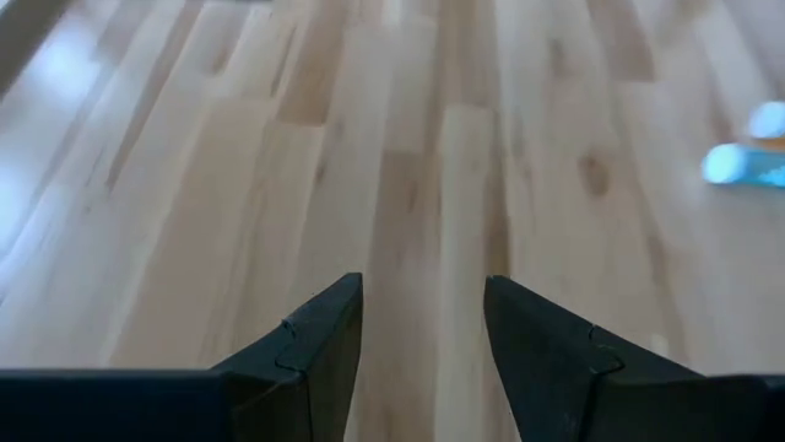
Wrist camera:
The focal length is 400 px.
- Camera view: the light blue-white cap @ (x=724, y=161) left or right of the gripper?
- Right.
- From the fingertips, how far forward (along the gripper axis) is the light blue-white cap @ (x=724, y=161), in mm? Roughly is fine.
- About 168 millimeters.
- Is the light blue-white cap @ (x=724, y=161) higher or lower than the gripper's aim point in the wrist camera, and by what distance, in mm? Roughly is fine.
- 5 millimeters up.
